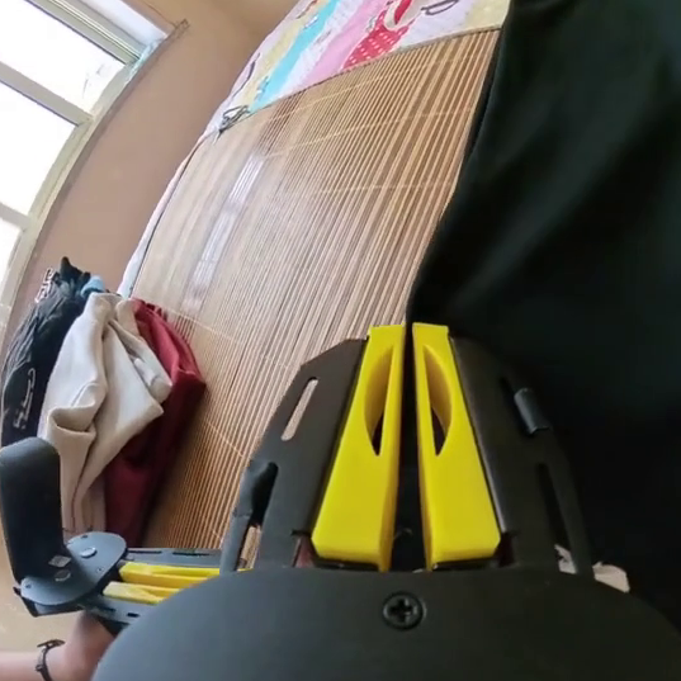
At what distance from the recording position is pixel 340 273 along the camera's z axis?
311 millimetres

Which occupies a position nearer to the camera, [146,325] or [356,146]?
[356,146]

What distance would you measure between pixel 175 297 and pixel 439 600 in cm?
62.1

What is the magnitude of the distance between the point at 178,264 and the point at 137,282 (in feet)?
0.837

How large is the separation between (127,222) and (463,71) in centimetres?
129.7

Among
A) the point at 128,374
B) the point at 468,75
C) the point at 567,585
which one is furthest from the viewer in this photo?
the point at 128,374

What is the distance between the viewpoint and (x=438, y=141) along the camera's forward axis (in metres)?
0.276

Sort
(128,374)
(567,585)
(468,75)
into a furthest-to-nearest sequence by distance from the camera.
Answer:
(128,374) → (468,75) → (567,585)

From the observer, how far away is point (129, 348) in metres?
0.443

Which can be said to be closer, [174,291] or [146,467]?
[146,467]

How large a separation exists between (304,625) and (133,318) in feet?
1.783

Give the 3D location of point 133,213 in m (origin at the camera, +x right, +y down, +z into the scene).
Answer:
(-0.795, -0.464, 1.191)

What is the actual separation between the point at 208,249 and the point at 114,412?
11.44 inches

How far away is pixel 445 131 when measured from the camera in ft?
0.899

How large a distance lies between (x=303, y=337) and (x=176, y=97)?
1445mm

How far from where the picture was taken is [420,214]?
26.4cm

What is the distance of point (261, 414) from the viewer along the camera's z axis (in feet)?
1.075

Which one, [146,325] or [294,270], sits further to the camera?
[146,325]

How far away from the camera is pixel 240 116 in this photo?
71.0cm

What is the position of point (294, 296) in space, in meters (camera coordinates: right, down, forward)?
(-0.045, -0.043, 0.344)

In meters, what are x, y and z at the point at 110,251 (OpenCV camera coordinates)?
(-0.864, -0.318, 1.170)

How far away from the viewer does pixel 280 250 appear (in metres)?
0.388

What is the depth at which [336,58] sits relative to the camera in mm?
503
